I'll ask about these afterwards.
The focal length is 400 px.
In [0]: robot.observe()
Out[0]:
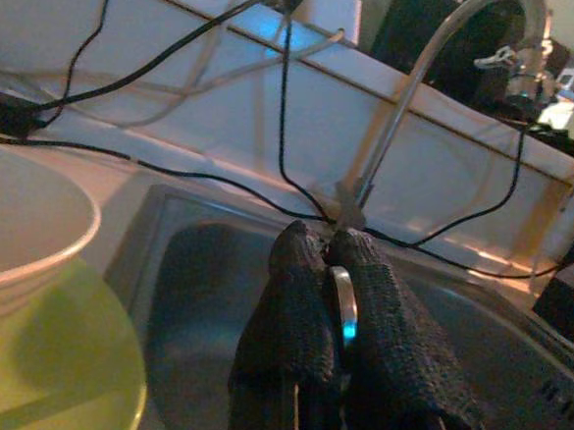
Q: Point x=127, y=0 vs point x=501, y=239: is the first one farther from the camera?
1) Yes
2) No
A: 2) No
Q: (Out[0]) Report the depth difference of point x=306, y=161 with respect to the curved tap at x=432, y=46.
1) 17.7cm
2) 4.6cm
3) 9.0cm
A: 3) 9.0cm
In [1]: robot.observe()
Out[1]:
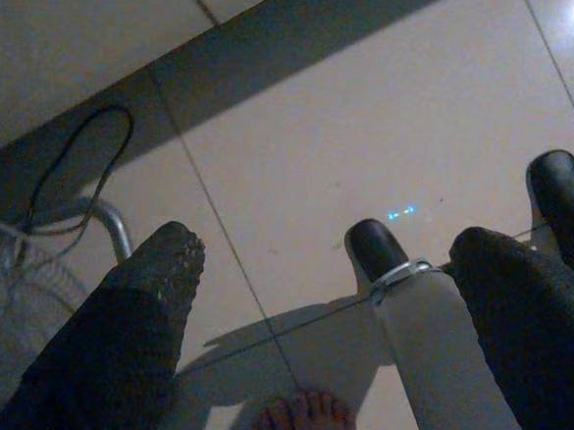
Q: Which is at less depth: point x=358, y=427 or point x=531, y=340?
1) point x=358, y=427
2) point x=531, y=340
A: 2) point x=531, y=340
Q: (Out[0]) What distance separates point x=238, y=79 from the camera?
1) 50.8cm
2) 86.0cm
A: 1) 50.8cm
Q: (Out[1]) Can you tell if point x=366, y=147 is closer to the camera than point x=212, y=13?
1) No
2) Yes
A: 1) No
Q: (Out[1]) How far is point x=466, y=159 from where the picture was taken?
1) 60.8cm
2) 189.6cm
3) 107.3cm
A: 1) 60.8cm
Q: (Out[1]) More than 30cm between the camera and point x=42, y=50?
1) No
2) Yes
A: 2) Yes
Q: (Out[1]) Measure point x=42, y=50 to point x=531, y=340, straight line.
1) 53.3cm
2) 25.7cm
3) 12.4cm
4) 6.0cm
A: 1) 53.3cm
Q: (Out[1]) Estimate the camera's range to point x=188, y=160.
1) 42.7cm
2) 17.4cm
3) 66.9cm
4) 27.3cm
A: 3) 66.9cm
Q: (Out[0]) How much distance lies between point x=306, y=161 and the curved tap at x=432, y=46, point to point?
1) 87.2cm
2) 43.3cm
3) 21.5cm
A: 3) 21.5cm
